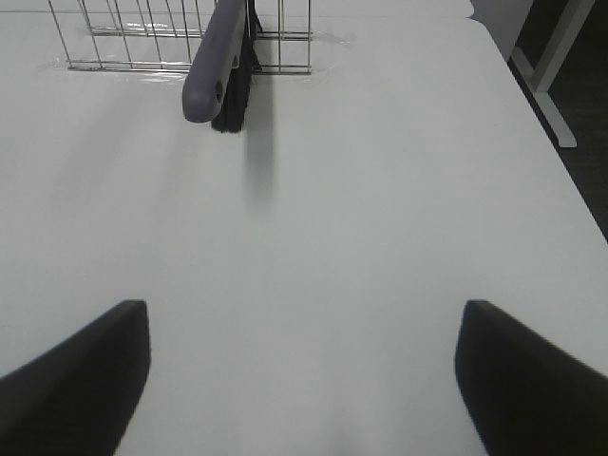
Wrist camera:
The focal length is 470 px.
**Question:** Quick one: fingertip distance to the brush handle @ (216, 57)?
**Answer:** About 314 mm.

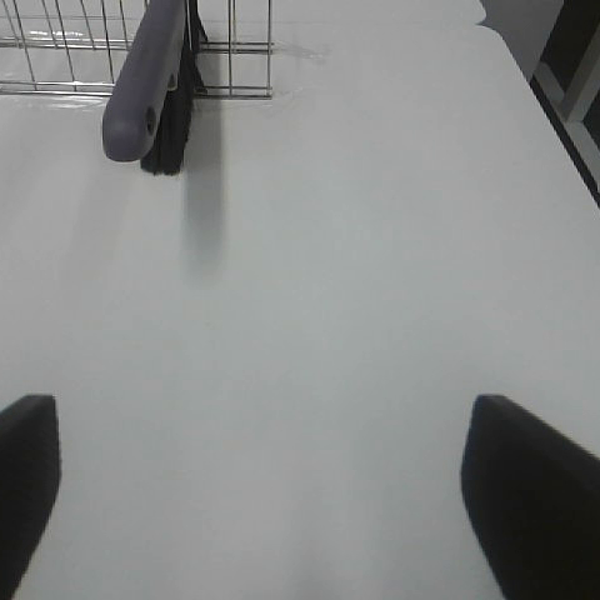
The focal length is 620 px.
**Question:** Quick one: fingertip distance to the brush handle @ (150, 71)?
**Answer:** About 320 mm.

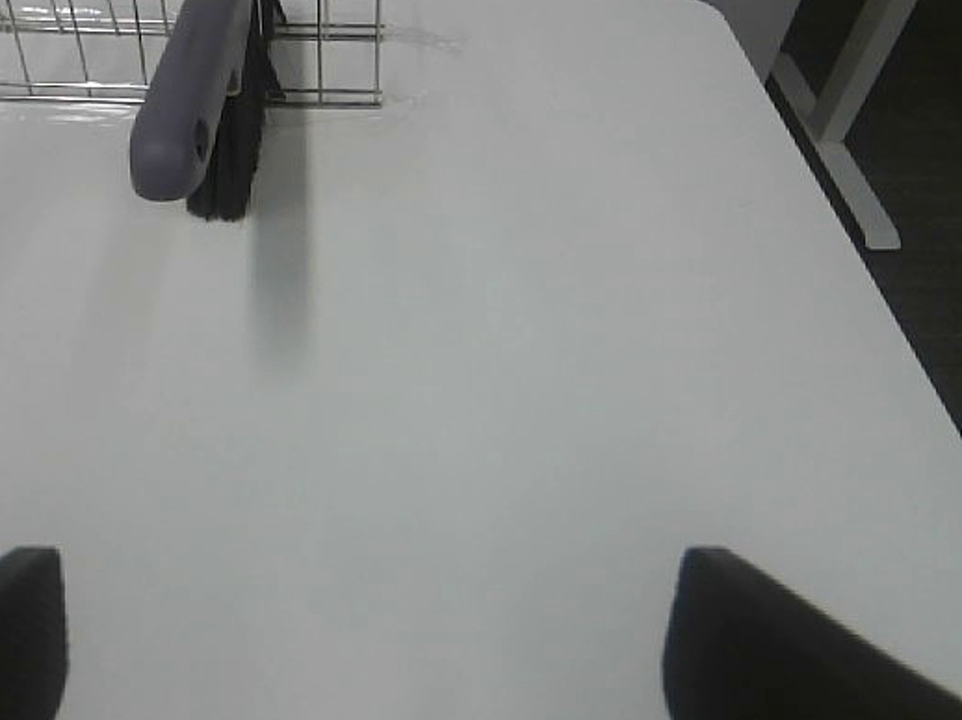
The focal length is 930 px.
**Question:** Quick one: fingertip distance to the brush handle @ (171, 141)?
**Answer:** About 266 mm.

